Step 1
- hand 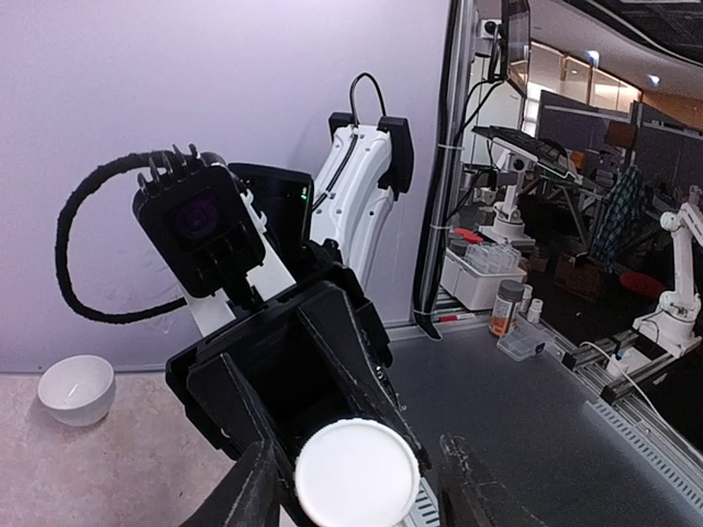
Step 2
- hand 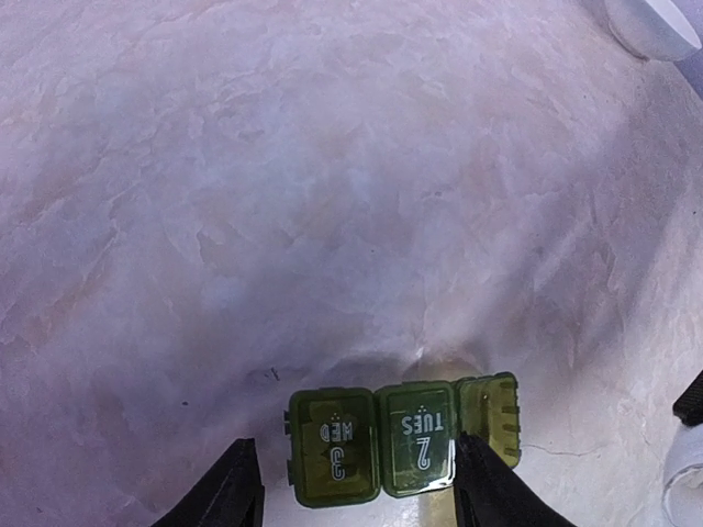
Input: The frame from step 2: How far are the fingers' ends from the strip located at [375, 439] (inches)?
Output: 1.0
